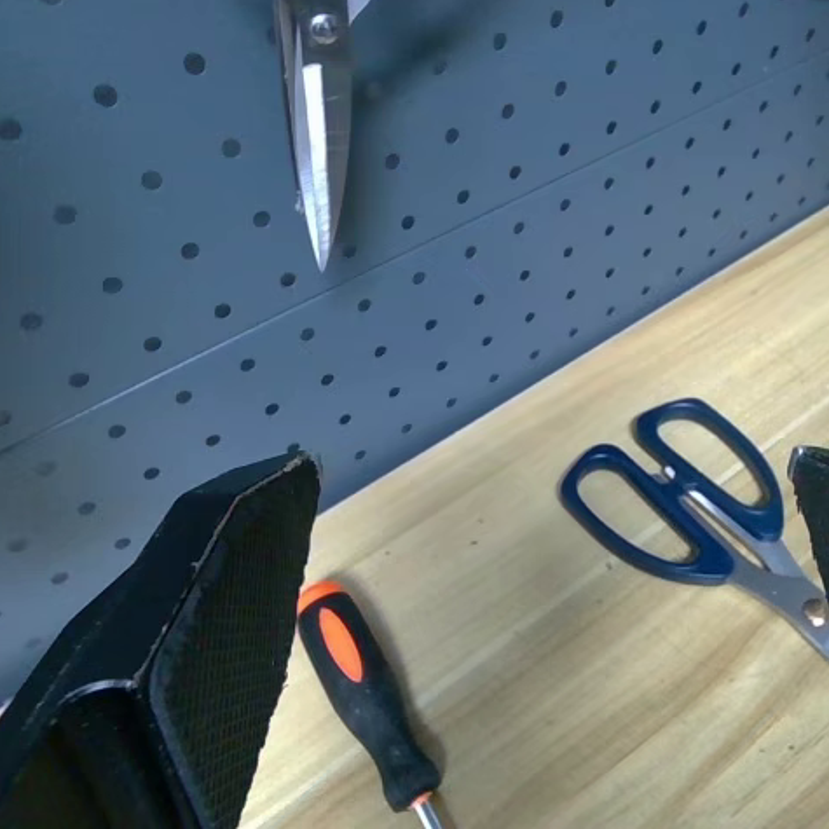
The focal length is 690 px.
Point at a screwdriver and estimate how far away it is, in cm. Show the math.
Position in the image: (365, 691)
Opposite edges: (344, 724), (402, 693)
Apparent size = √((402 - 344)² + (724 - 693)²) = 66 px
Physical size ≈ 2.2 cm
Depth = focal length · physical size / apparent size = 690 · 2.2 / 66 = 23.0 cm
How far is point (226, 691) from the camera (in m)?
0.070
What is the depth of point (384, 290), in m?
0.267
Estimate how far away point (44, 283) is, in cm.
19.6
